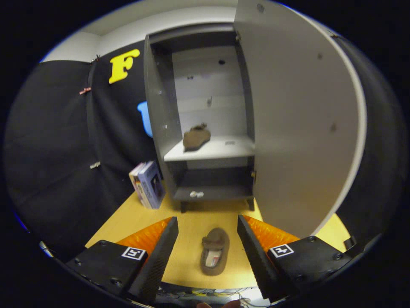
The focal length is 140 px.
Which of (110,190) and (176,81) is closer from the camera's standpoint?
(176,81)

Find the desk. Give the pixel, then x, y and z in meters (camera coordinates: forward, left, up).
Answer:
(131, 218), at (0.567, 0.374, -0.370)

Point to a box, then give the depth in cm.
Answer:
(148, 185), 58.4 cm

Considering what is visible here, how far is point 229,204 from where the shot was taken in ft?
2.013

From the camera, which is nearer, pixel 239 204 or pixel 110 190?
pixel 239 204

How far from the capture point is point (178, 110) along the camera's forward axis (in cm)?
70.0

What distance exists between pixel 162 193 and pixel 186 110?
0.521 meters

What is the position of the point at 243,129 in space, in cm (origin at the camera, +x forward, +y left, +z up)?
(69.0, -19.5, 14.8)

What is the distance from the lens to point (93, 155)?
0.791m

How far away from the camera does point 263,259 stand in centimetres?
5.7

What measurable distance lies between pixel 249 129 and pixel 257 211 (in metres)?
0.428

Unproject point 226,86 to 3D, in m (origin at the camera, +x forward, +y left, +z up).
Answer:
(0.618, -0.105, 0.388)

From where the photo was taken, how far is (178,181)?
611mm

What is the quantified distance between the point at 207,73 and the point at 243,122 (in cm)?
35.2

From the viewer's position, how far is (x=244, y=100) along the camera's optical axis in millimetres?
628

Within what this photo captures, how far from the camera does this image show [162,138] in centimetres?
49.7

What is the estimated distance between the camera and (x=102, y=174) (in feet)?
2.826

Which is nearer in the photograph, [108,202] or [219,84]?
[219,84]

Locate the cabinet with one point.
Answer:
[204,128]

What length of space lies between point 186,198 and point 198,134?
0.948 feet
